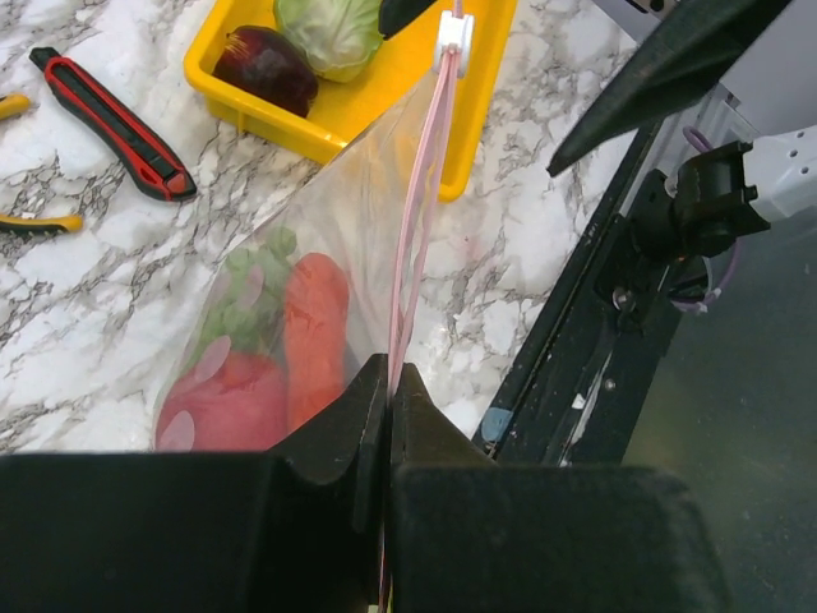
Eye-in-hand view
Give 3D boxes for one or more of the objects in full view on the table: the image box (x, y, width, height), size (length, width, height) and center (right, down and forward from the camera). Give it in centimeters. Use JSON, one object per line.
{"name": "red black utility knife", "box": [29, 47, 168, 155], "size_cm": [16.1, 3.7, 1.9], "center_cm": [-24.0, -14.4, 40.7]}

